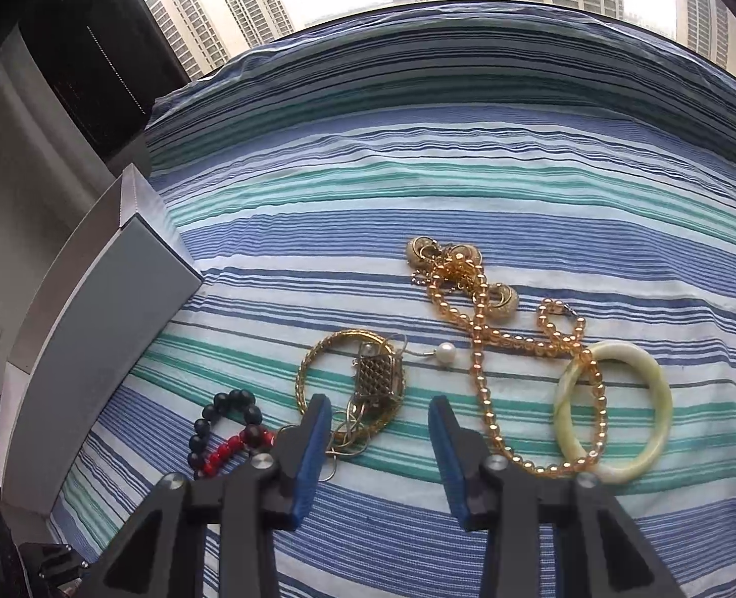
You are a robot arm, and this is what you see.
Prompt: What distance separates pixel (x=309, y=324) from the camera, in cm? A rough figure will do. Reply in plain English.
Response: 21 cm, roughly.

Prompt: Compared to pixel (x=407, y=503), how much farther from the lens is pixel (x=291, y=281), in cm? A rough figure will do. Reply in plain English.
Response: By about 10 cm.

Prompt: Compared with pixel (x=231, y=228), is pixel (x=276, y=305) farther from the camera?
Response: no

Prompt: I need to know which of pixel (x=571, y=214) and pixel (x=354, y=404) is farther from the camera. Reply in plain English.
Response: Farther: pixel (x=571, y=214)

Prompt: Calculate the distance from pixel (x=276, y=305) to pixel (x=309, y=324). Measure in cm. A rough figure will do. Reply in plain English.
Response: Roughly 4 cm in a straight line.

